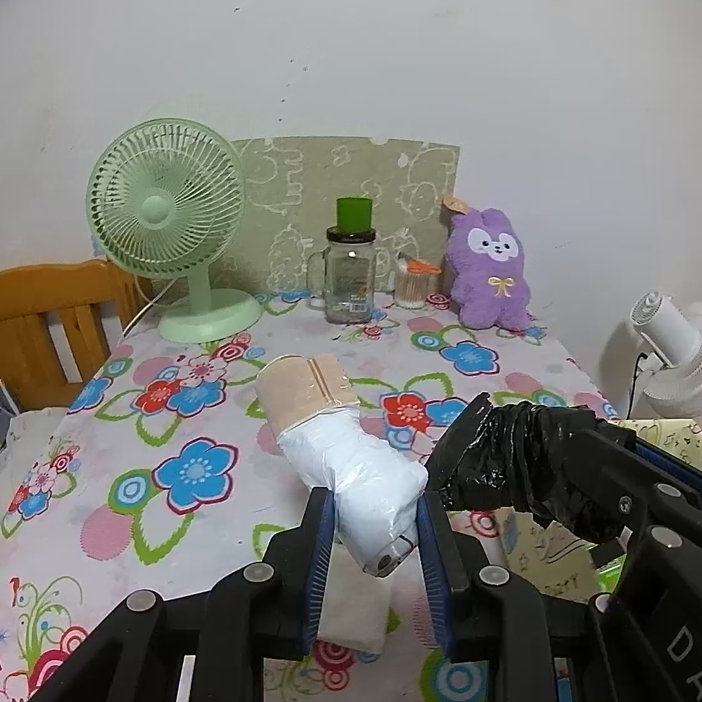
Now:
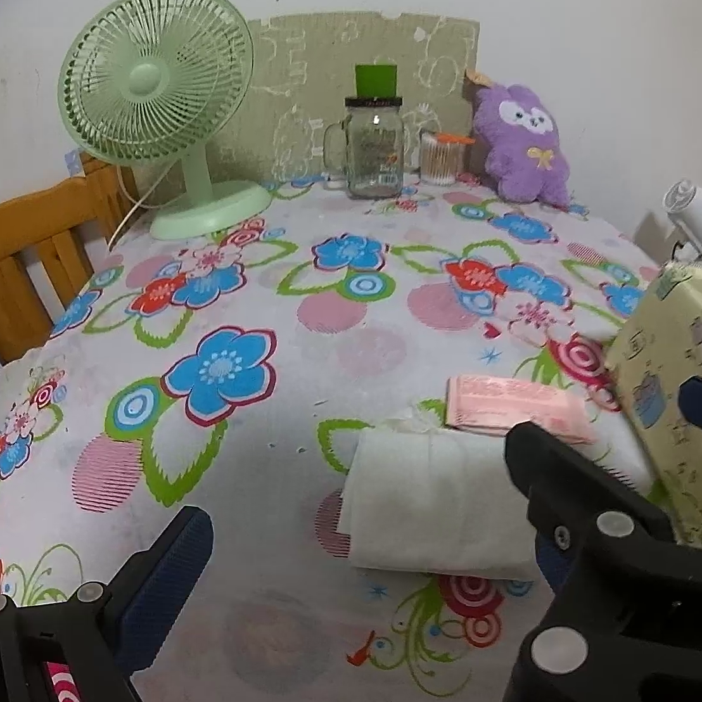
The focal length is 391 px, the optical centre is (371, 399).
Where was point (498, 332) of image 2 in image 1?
hidden
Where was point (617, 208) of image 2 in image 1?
[588, 320]
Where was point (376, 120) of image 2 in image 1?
[351, 253]
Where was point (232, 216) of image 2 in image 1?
[225, 328]
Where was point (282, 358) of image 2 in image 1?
[240, 471]
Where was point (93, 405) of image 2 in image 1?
[100, 481]
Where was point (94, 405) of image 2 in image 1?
[101, 481]
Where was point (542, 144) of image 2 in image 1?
[503, 272]
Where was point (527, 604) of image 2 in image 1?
[371, 668]
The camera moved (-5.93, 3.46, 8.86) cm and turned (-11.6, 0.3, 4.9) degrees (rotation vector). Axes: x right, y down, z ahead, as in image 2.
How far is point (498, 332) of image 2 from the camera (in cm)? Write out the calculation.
Match in image 1: hidden, so can't triangulate
Depth by eye ≈ 27.6 cm
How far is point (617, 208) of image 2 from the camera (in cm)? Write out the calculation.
Match in image 1: (588, 320)
Lens distortion: too large to triangulate
Depth by eye ≈ 63.8 cm
